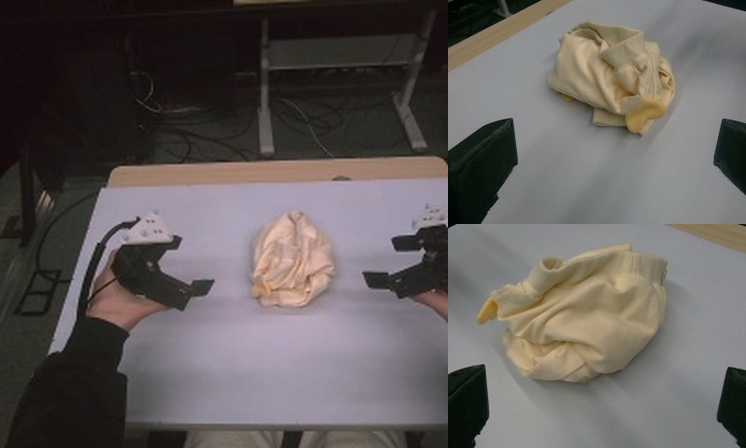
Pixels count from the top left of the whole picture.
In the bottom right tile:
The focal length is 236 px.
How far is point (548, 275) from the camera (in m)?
0.19
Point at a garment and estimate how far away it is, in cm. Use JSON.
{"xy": [588, 317], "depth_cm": 20.4}
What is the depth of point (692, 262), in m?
0.32
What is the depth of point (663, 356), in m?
0.24
